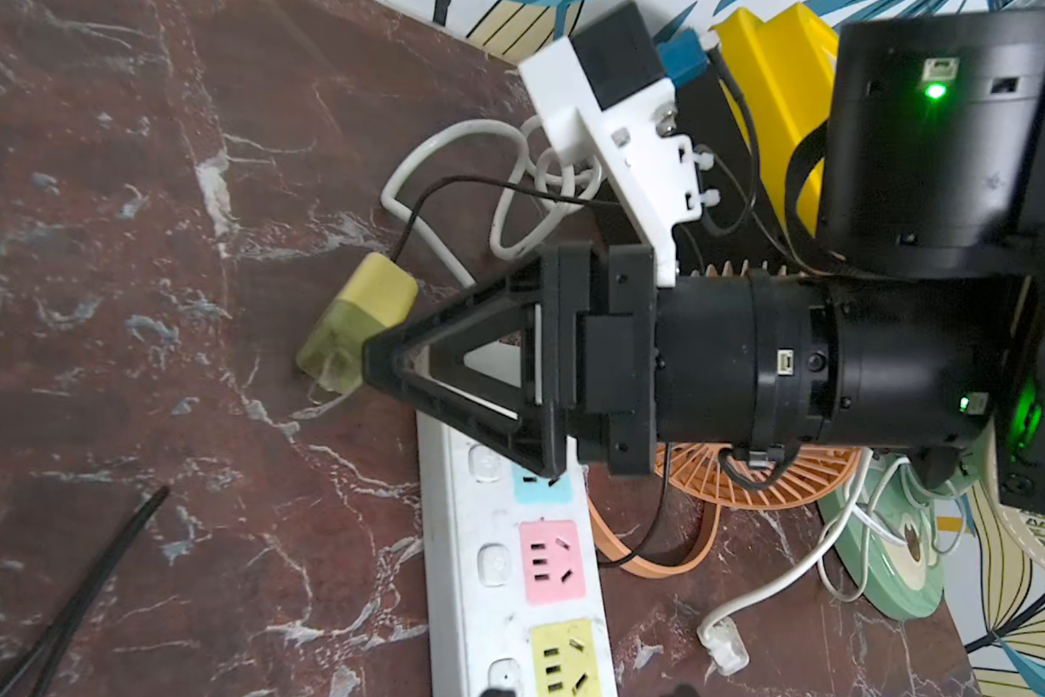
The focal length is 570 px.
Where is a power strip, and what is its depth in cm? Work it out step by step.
Position in the image: (516, 605)
Edge pixels: (432, 671), (610, 644)
Span in the image = sqrt((610 - 432)^2 + (671 - 644)^2) = 180 px
True span: about 8.1 cm
Depth = focal length * true span / span in the image = 570 * 8.1 / 180 = 25.6 cm
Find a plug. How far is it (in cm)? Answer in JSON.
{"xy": [720, 636], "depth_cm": 32.6}
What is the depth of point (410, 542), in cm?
25.5
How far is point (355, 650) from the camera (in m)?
0.225
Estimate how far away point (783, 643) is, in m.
0.406
